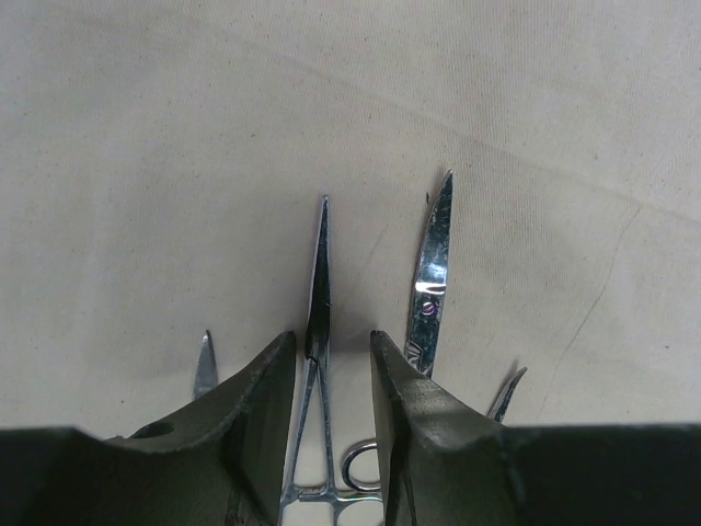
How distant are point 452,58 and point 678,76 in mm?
70

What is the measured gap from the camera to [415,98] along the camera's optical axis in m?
0.120

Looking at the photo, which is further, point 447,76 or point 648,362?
point 648,362

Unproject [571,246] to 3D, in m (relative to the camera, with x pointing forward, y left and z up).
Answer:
(0.144, -0.073, 0.007)

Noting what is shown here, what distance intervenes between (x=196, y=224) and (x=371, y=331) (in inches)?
2.60

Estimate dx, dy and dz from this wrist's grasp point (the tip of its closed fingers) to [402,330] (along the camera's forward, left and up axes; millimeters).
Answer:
(3, -24, 2)

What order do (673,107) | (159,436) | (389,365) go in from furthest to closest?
1. (673,107)
2. (389,365)
3. (159,436)

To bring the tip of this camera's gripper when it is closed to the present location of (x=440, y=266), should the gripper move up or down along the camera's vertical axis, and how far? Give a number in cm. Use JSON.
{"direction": "up", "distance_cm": 2.4}

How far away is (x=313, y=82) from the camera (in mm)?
115

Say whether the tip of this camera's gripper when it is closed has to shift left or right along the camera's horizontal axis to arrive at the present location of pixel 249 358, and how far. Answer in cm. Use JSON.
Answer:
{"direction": "left", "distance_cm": 2.9}

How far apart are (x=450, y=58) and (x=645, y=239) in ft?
0.306

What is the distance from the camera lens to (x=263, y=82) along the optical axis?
11.4 cm

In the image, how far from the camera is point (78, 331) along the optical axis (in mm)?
135

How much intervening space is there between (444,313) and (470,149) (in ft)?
0.184

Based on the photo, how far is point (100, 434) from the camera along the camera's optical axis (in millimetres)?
152

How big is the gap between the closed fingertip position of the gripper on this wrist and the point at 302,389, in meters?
0.024

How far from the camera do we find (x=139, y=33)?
0.346 feet

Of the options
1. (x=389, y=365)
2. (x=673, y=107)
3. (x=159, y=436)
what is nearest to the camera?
(x=159, y=436)

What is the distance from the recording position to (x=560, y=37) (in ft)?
0.388

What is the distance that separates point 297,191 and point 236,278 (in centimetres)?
3.4

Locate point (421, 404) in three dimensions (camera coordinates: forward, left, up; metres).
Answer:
(0.084, -0.013, -0.027)

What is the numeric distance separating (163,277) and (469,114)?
10.5 centimetres

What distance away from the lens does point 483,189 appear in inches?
5.24

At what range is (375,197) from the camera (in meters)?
0.130

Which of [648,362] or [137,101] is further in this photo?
[648,362]

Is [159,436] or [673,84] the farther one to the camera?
[673,84]

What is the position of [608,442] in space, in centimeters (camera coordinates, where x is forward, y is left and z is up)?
(3.3, -2.0, -1.4)
